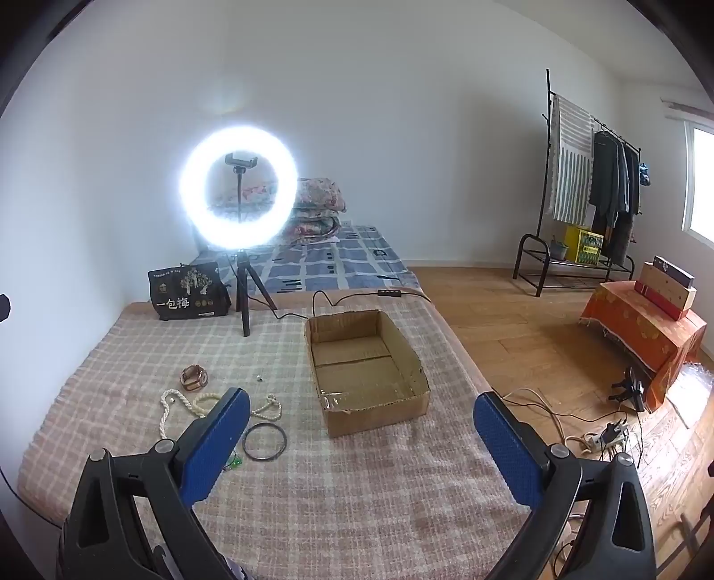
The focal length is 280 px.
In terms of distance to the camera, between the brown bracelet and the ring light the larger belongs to the ring light.
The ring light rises 0.452m from the bed.
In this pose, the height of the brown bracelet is 0.016m.
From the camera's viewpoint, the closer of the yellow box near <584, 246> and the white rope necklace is the white rope necklace.
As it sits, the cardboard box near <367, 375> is 0.064m tall.
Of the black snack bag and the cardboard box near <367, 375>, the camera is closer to the cardboard box.
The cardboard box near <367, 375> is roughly 0.189m across.
